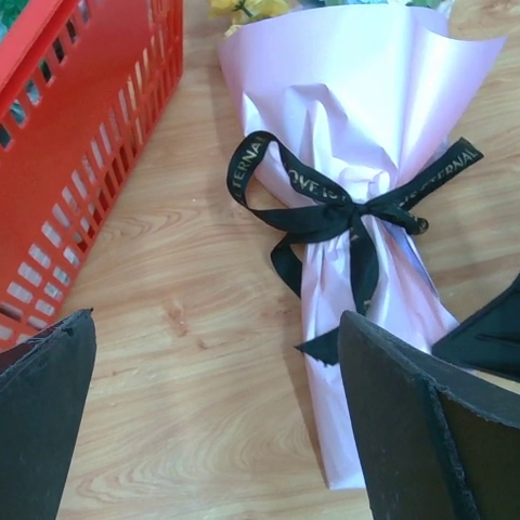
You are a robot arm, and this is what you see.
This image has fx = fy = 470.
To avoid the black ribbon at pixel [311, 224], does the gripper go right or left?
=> left
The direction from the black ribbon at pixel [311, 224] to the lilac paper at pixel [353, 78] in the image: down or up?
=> up
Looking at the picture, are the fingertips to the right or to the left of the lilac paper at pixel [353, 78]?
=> left
